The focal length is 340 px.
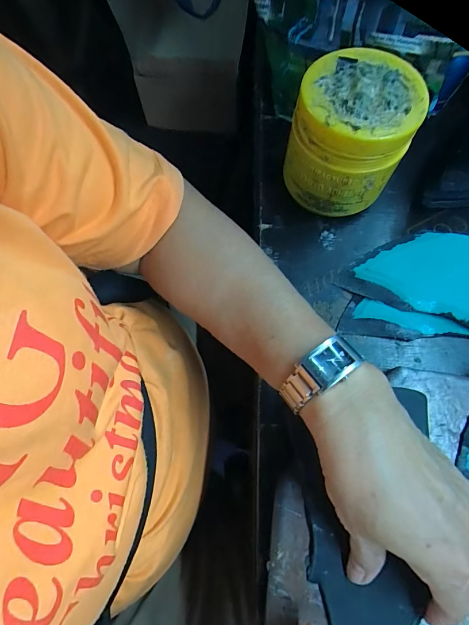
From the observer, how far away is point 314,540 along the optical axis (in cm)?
23.1

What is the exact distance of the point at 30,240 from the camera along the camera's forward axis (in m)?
0.168

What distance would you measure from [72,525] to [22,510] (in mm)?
29

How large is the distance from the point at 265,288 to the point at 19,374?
138mm

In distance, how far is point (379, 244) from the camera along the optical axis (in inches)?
12.17

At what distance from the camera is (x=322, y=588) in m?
0.224

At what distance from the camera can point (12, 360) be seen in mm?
146

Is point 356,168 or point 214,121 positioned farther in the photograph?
point 214,121

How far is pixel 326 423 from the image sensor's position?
6.92 inches

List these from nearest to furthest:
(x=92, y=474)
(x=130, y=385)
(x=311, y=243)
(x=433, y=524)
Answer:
(x=433, y=524) → (x=92, y=474) → (x=130, y=385) → (x=311, y=243)

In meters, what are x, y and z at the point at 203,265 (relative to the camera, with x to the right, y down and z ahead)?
(-0.020, -0.031, 0.223)

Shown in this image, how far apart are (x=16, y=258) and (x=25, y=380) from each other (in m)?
0.057

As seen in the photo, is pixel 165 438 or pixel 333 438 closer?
pixel 333 438

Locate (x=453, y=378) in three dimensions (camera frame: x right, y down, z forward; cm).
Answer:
(16.6, 5.0, 26.0)

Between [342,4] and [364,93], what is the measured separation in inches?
3.73

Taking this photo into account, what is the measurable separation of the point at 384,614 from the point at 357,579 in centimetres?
3.0

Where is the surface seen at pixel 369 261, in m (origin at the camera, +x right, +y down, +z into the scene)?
(0.120, -0.045, 0.305)

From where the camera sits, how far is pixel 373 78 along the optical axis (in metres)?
0.241

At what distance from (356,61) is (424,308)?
0.195 m

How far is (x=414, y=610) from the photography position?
0.712ft

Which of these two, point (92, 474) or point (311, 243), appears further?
point (311, 243)

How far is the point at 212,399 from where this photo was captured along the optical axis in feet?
1.329

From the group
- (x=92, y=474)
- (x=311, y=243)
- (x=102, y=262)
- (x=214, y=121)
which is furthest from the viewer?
(x=214, y=121)
